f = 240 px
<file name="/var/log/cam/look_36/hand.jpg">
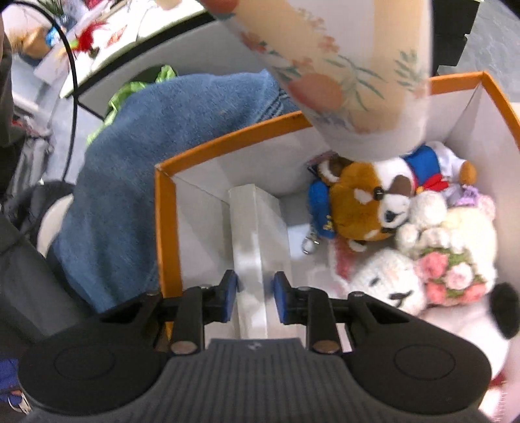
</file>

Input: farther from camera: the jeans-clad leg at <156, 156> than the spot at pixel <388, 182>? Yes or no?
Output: Yes
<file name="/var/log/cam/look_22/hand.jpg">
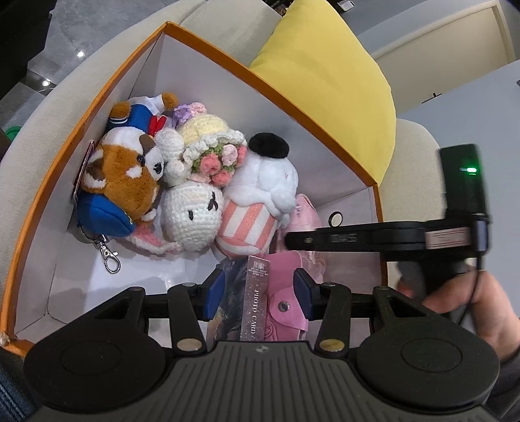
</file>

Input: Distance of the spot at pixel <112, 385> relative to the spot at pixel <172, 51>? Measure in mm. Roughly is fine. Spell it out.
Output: One hundred ninety-four millimetres
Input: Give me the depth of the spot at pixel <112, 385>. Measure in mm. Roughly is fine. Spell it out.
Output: Thirty-four millimetres
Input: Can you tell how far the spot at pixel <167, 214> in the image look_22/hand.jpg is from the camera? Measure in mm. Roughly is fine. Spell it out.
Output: One hundred sixty-four millimetres
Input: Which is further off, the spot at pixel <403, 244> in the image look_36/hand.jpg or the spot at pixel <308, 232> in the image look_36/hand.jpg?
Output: The spot at pixel <308, 232> in the image look_36/hand.jpg
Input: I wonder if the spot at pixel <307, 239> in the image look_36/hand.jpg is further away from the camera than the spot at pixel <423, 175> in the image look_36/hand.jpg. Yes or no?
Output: Yes
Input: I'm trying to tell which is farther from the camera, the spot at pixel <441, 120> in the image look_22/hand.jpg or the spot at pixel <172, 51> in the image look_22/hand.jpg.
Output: The spot at pixel <441, 120> in the image look_22/hand.jpg
